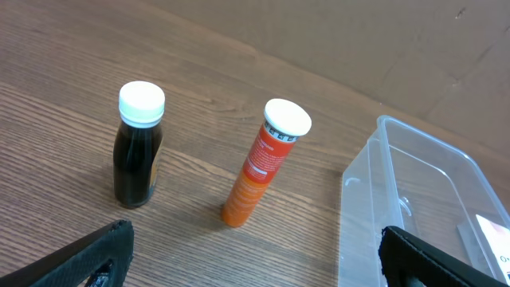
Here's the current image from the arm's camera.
Q: If the aim is to nudge the white cap near [140, 95] so it ends up further from the orange tube, should the gripper contact the white cap near [140, 95] on its left or right side from the camera's perspective?
A: right
Q: Suppose the orange tube leans over sideways onto the white cap near [140, 95]. Which side of the orange tube should be propped, right or left, camera's view?
A: left
